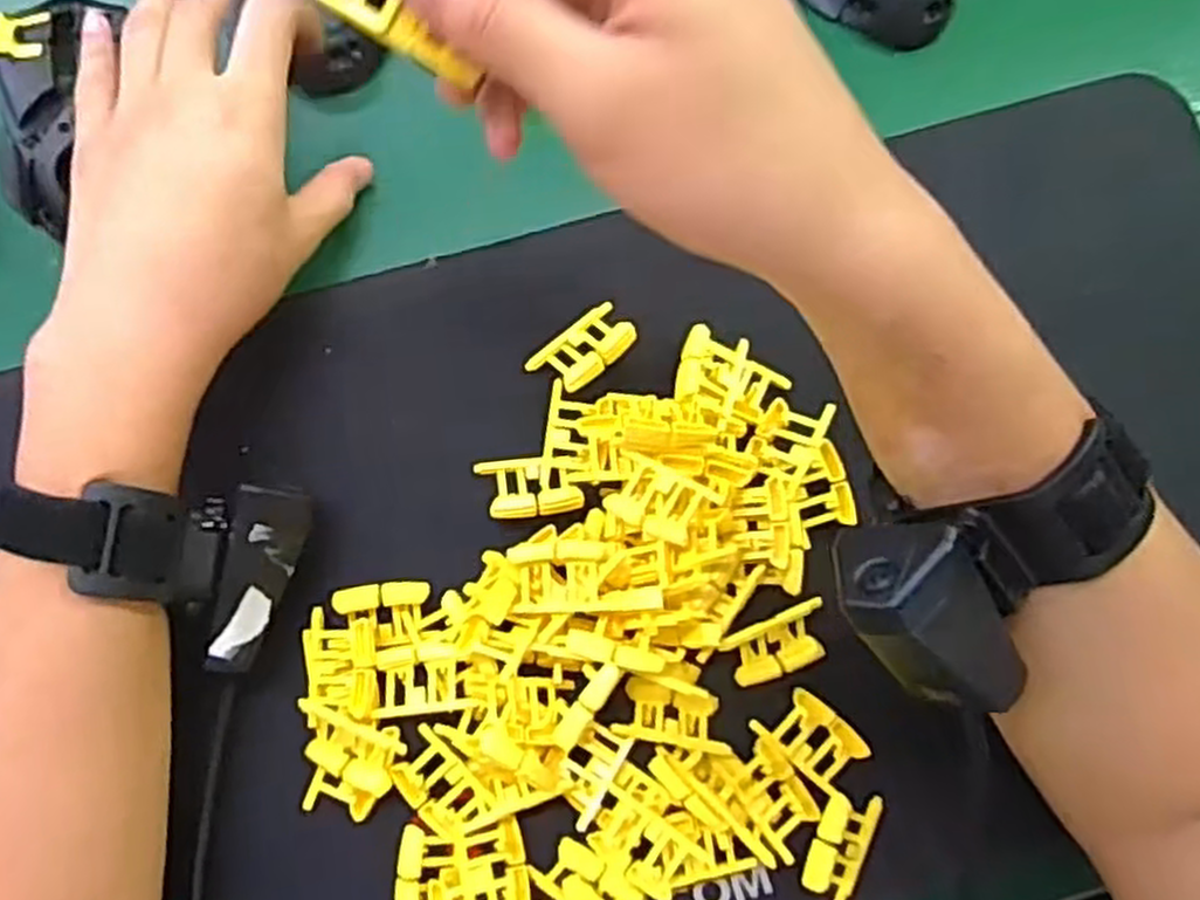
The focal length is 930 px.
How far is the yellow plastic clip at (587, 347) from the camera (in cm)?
37.5
